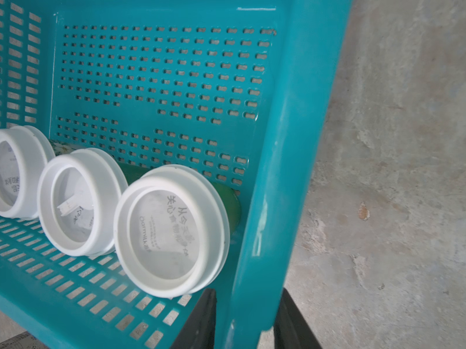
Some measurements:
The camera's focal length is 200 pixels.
How far must the arm move sideways so the gripper is aligned with the teal basket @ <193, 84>?
A) right by 5.3 cm B) left by 5.3 cm
B
fingertips to the yogurt cup @ <176, 218>, full move in tool frame pls
A) left by 4.3 cm; up by 1.5 cm; forward by 3.6 cm B) right by 4.3 cm; up by 1.5 cm; forward by 3.6 cm
A
Forward gap along the approach axis between gripper tips and the teal basket?
A) 3.1 cm B) 5.3 cm C) 15.3 cm D) 9.0 cm
C
Looking through the gripper camera, what's the vertical distance between the gripper's aim line and the teal basket?
A) up by 8.3 cm B) down by 8.3 cm
A
